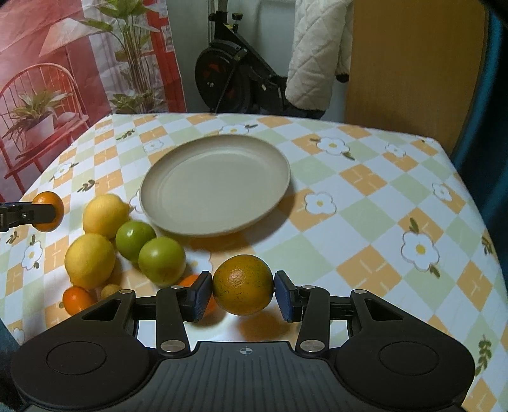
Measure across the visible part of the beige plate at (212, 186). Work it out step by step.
Physical size ≈ 19.3 cm
Edges: (139, 196), (290, 174)
Size in pixels = √((290 − 139)² + (196 − 174)²) = 153 px
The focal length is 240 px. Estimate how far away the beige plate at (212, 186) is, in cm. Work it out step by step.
Depth = focal length × physical size / size in pixels = 240 × 19.3 / 153 = 30.3 cm
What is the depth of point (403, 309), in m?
0.183
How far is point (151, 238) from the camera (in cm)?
23.7
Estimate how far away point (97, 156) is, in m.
0.424
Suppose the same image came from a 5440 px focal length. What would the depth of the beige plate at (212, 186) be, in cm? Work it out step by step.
Depth = focal length × physical size / size in pixels = 5440 × 19.3 / 153 = 686.2 cm
